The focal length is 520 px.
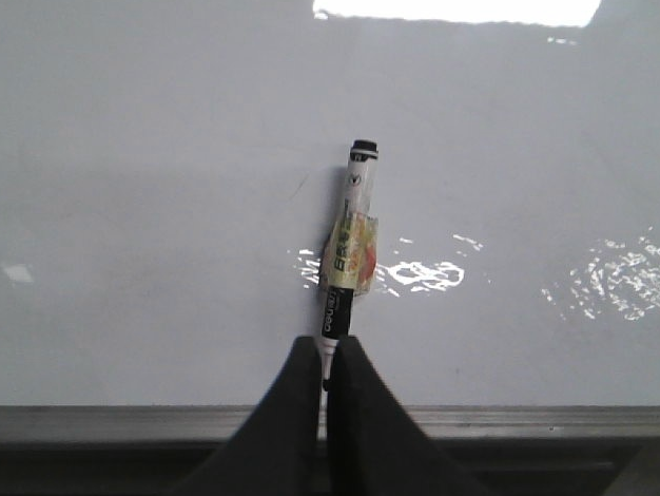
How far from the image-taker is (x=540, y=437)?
1.022 feet

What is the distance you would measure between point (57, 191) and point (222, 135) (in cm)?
9.3

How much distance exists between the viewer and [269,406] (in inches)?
3.31

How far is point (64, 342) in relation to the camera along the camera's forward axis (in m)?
0.282

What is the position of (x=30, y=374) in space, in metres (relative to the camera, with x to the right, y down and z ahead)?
(-0.159, 0.066, 0.281)

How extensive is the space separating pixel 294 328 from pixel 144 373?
84mm

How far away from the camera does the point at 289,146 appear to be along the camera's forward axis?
295mm

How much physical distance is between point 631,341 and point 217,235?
0.839 ft

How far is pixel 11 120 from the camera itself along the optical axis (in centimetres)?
27.7

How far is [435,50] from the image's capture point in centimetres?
30.3

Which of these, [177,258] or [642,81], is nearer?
[177,258]

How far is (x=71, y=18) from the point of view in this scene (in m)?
0.279

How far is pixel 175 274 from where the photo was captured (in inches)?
11.36

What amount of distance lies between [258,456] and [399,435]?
0.020 meters

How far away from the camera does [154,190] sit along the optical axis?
28.6cm

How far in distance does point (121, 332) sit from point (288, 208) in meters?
0.113

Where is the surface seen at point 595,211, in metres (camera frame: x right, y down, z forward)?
(0.161, -0.022, 0.318)

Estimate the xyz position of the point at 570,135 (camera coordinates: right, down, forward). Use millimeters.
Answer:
(146, -68, 315)

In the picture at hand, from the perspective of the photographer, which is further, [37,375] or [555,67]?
[555,67]

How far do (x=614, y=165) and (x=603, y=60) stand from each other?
0.064 meters
